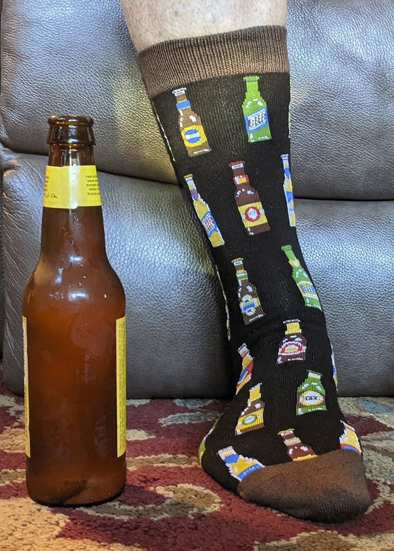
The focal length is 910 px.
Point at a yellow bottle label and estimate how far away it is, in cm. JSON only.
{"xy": [121, 384], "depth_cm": 52.4}
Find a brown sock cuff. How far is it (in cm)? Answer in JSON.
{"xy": [214, 57], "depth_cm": 61.2}
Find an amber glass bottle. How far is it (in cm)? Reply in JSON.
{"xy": [75, 336], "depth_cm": 50.4}
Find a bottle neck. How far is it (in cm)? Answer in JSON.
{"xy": [72, 222], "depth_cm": 50.9}
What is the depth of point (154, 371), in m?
0.710
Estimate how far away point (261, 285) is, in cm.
62.9
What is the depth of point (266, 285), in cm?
62.9
